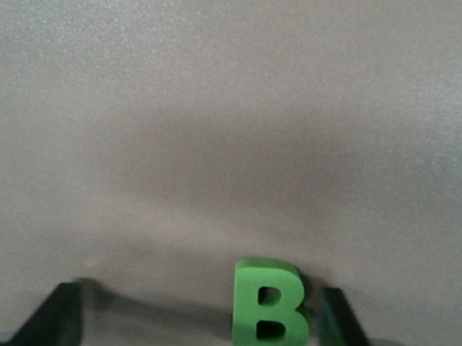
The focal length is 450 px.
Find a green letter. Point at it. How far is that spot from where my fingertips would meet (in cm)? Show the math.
Where the fingertips would meet: at (200, 312), depth ≈ 16.4 cm
Green letter: at (269, 323), depth ≈ 15.0 cm
Forward = object depth − fingertip depth = 15.0 − 16.4 = -1.4 cm
Right of the fingertips ≈ 2.4 cm
Down from the fingertips ≈ -0.2 cm
Total distance = √(forward² + right² + down²) = √((-1.4)² + 2.4² + (-0.2)²) = 2.8 cm
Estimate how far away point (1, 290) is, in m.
0.152
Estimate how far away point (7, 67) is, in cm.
14.1
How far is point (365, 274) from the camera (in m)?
0.150
